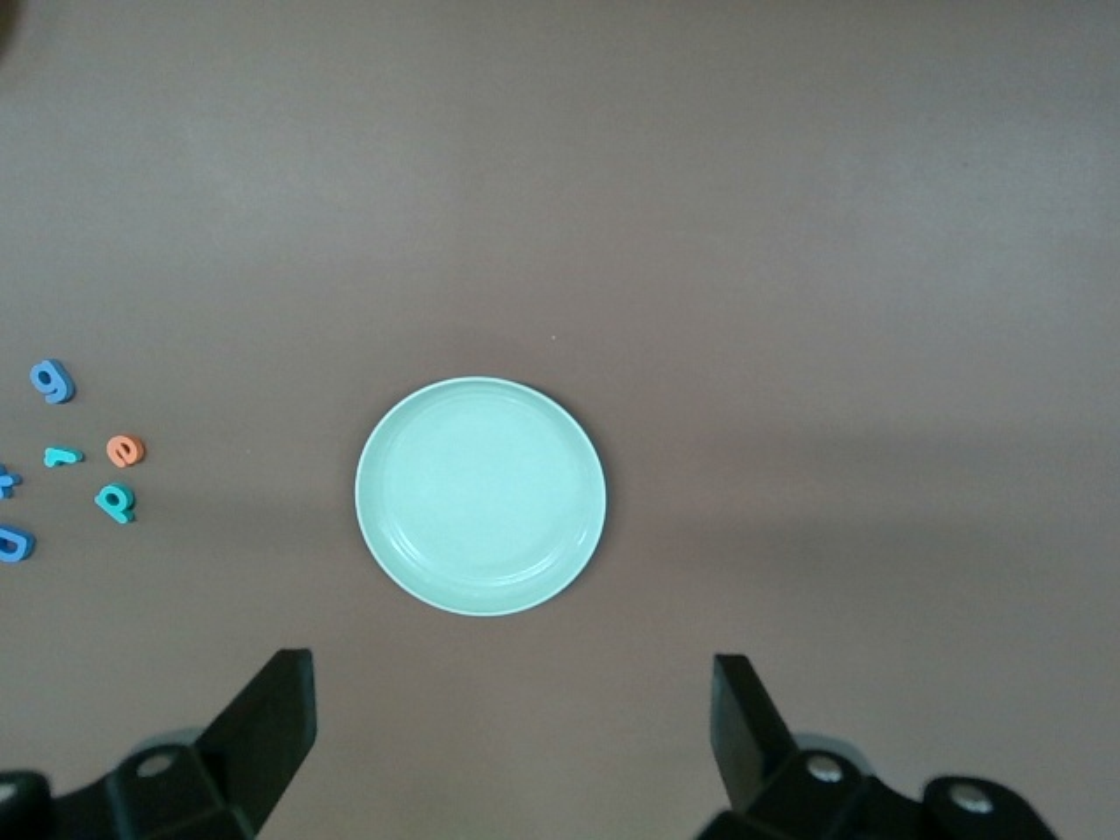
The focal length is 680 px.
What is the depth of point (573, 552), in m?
0.55
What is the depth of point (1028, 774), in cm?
60.2
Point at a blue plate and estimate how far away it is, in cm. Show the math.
Pixel: (480, 489)
Edge pixels: (356, 497), (604, 497)
Size in the image = 604 − 356 = 248 px
True size ≈ 20.0 cm
Distance from the camera = focal length × true size / size in the image = 680 × 20.0 / 248 = 54.8 cm
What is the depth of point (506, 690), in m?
0.60
